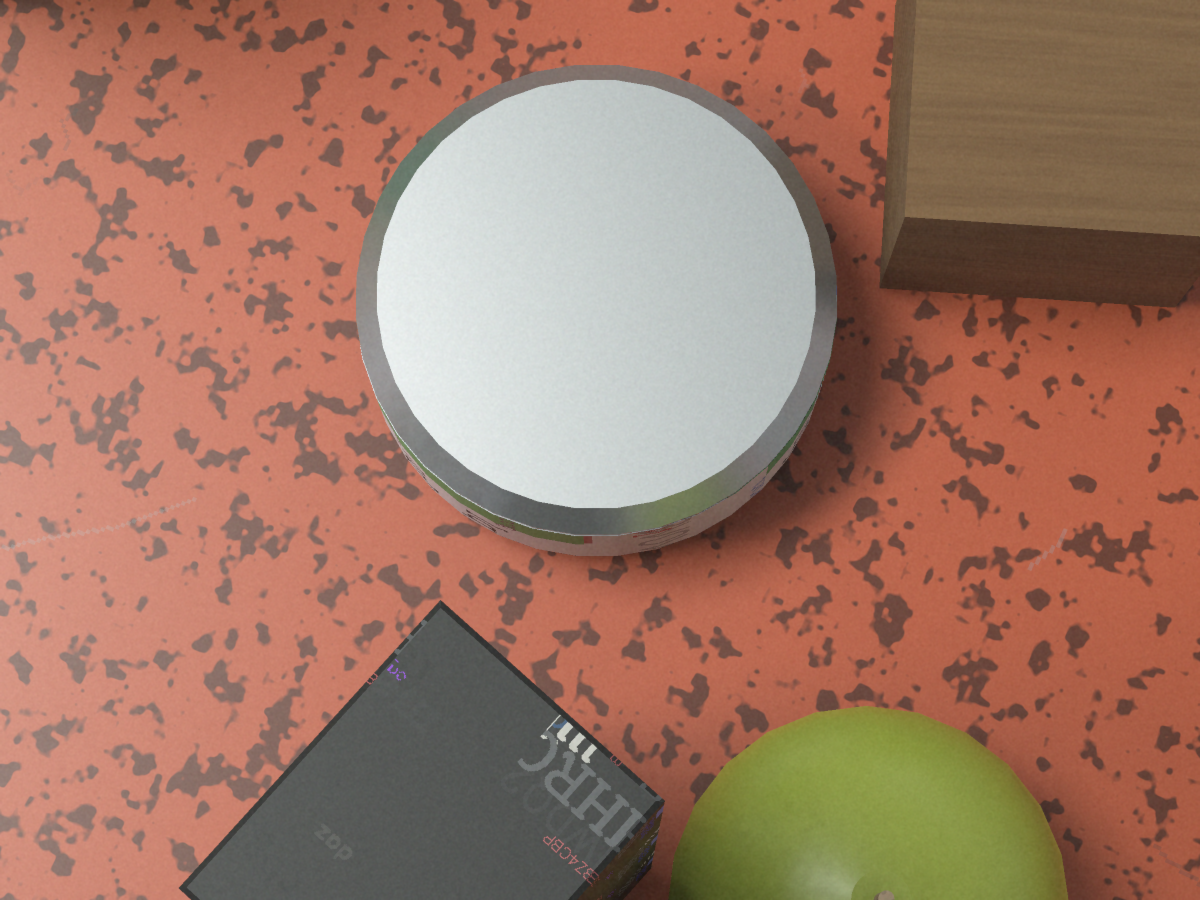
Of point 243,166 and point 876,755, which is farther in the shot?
point 243,166

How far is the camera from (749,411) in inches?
22.27

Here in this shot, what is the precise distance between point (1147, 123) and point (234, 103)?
0.172 m

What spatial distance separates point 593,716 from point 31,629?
0.341 feet

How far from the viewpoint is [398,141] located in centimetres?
61.0

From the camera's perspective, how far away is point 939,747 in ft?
1.772

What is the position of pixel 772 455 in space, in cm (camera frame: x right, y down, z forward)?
(3.0, 0.1, 56.8)

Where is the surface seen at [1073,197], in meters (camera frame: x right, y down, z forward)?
(0.080, -0.043, 0.551)

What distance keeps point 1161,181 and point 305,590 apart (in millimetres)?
171

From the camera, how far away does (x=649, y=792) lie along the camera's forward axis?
40.1cm

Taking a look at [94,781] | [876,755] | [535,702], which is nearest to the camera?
[535,702]

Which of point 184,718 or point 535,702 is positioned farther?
point 184,718

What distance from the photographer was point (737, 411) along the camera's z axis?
566 millimetres

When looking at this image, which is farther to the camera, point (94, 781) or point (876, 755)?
point (94, 781)

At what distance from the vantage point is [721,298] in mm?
569

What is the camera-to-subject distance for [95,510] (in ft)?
1.965

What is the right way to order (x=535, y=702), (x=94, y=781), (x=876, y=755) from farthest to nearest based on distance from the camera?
(x=94, y=781) > (x=876, y=755) > (x=535, y=702)

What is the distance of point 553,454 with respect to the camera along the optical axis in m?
0.564

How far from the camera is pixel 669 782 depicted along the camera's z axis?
0.590 metres

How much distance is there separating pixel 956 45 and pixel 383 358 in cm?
11.3

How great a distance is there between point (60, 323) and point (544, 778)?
23.3 centimetres

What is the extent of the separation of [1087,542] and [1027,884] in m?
0.086

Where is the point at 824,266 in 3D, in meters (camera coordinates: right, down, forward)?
(0.039, -0.032, 0.572)
